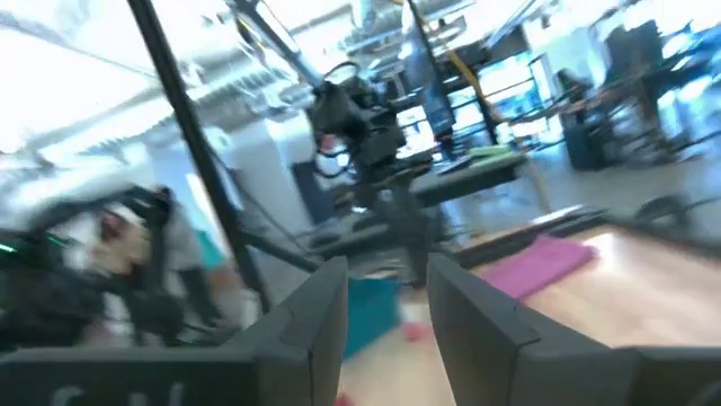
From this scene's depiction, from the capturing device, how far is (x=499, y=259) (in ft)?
2.423

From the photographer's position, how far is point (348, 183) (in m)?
0.574

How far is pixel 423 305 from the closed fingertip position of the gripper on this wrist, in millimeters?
590

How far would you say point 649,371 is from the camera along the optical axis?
3.6 centimetres

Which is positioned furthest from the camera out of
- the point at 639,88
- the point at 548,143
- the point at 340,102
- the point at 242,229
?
the point at 548,143

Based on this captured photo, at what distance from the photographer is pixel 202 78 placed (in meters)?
4.025

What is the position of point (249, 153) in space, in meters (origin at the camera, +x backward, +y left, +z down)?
(-4.743, 1.405, -0.663)

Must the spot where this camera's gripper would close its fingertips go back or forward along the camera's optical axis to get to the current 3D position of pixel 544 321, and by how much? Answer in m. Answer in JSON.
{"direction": "back", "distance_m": 0.044}

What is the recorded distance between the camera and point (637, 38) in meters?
3.720

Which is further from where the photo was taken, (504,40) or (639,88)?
(504,40)

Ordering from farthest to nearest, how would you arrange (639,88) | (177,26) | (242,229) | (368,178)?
1. (639,88)
2. (177,26)
3. (242,229)
4. (368,178)

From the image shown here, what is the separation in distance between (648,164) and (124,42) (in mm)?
5265

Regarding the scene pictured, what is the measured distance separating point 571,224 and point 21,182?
179.85 inches

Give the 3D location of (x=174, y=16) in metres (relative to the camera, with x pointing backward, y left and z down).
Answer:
(-3.313, 1.684, -1.732)

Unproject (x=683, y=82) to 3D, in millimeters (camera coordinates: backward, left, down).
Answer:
(-3596, -3257, -1217)

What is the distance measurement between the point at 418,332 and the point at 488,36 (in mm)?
4948

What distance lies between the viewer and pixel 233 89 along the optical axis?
4.524 m

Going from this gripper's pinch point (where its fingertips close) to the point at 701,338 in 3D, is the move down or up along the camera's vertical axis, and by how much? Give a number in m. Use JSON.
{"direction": "down", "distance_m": 0.115}

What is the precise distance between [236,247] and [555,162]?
15.464 ft

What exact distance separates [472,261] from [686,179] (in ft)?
10.908

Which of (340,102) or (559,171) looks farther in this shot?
(559,171)

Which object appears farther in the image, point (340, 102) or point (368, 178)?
point (368, 178)

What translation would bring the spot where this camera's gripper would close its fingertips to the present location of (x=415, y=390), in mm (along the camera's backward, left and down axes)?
(-331, -60, 207)

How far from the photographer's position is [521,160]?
3.496ft

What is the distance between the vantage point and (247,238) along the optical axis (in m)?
0.780

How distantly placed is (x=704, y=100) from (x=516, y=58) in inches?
75.65

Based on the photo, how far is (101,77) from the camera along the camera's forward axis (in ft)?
11.465
